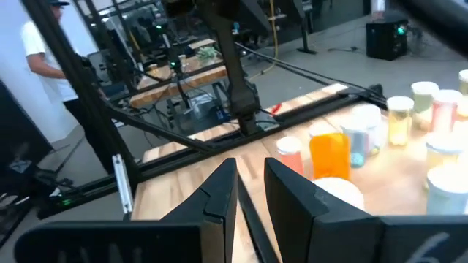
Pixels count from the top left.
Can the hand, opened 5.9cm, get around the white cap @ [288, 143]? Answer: Yes.
